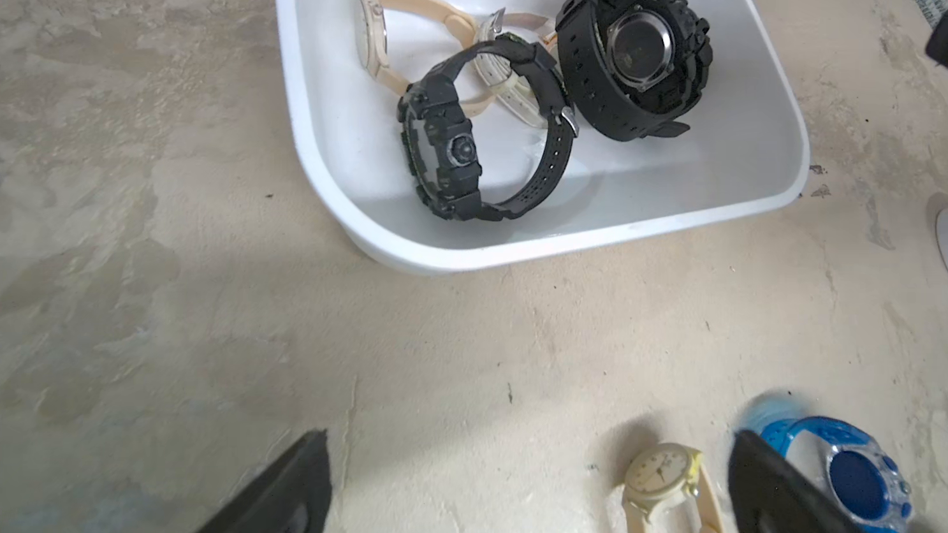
[request] Looking through the wrist camera, on which side of the gripper would you not find the cream watch @ (665, 479): left or right?
[a] left
[b] right
[reply] [a] left
[request] Imagine a barrier running down the right edge of the frame. Which would be nearer to it sideways, the cream watch @ (665, 479) or the black watch @ (435, 133)?
[a] the black watch
[b] the cream watch
[reply] [b] the cream watch
